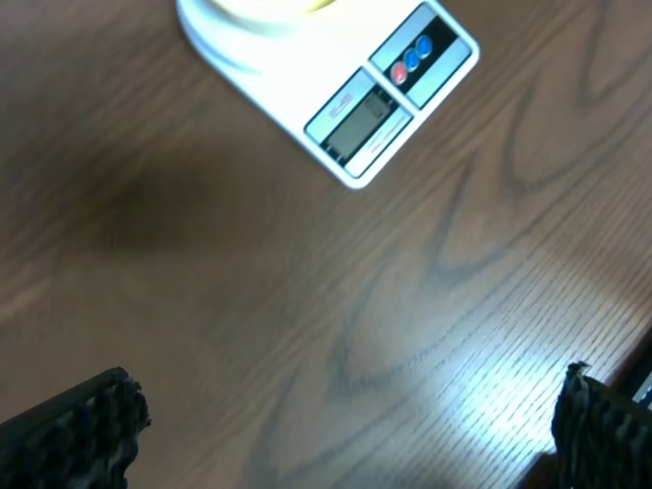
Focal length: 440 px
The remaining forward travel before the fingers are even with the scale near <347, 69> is 281 millimetres.
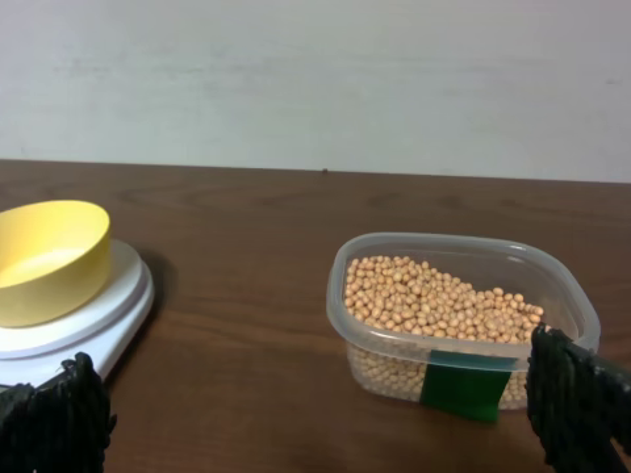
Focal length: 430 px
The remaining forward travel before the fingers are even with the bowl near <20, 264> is 236 millimetres.
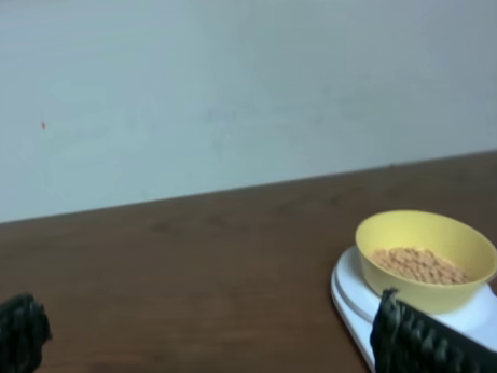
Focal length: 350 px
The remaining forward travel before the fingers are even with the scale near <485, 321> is 164 millimetres.
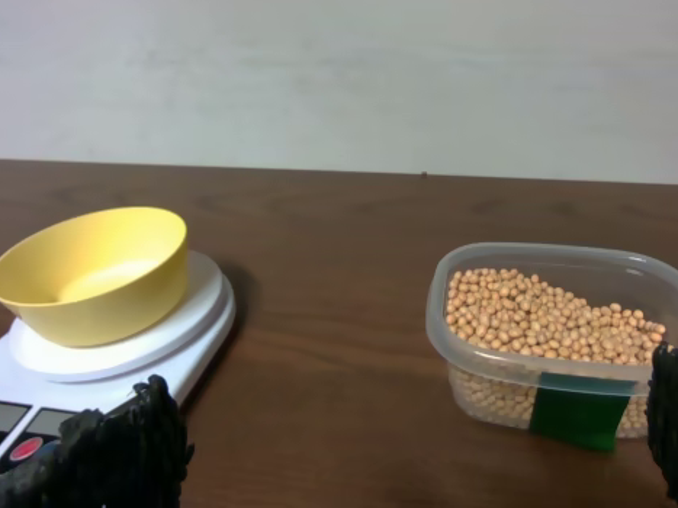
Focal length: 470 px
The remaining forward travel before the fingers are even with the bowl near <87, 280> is 233 millimetres.
